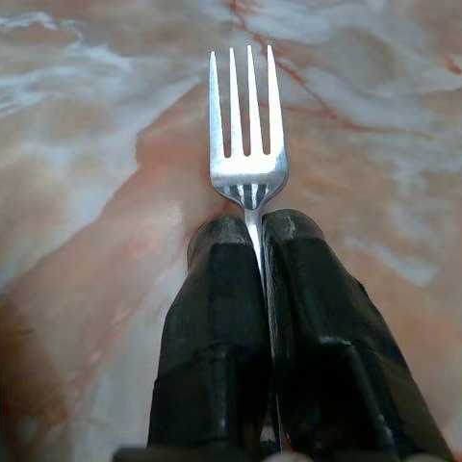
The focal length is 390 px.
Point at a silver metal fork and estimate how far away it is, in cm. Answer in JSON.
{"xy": [248, 180], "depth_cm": 12.6}
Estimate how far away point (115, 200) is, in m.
0.14
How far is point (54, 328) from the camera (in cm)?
11.3
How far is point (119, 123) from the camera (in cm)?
17.2
